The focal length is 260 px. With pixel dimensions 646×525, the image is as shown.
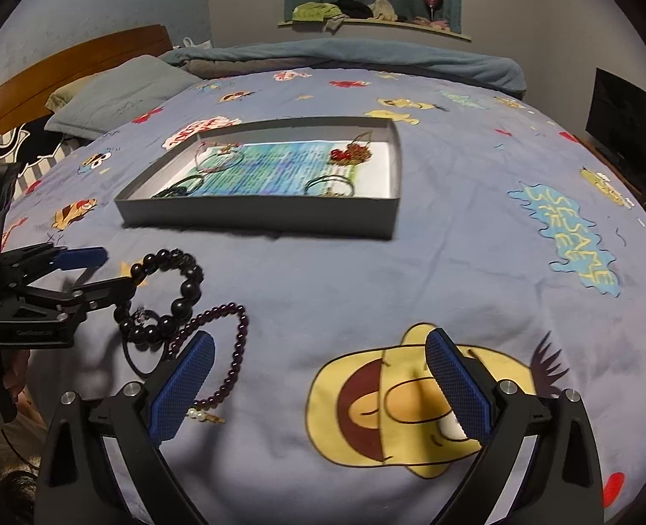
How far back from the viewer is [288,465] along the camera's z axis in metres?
0.105

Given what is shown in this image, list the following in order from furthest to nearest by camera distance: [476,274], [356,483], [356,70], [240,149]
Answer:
[356,70]
[240,149]
[476,274]
[356,483]

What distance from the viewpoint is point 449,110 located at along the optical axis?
18.14 inches

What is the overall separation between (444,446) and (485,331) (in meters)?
0.069

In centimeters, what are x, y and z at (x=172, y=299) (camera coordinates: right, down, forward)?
(-10.9, 2.7, 16.7)

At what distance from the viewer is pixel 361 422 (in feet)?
0.374

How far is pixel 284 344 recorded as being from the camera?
0.140 metres

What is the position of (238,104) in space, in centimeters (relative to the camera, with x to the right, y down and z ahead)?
(-21.3, -40.5, 56.0)

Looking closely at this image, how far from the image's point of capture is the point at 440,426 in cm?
10.5

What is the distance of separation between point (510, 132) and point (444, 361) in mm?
541

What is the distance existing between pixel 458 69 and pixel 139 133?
1195 millimetres

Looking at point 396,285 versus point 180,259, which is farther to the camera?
point 180,259

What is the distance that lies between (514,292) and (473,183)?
0.496 feet

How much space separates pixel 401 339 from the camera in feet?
0.443

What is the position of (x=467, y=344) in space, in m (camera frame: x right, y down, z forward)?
(0.084, 0.047, 0.130)

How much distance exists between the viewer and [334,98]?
522 millimetres

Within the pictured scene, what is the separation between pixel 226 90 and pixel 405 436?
0.993 metres

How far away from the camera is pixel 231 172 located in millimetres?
289

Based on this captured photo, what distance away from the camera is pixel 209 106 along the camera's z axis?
596 millimetres

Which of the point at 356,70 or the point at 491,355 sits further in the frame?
the point at 356,70

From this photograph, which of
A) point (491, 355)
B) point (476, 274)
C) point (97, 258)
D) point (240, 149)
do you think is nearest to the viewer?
point (491, 355)

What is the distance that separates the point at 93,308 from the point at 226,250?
111 mm

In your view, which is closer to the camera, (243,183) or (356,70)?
(243,183)
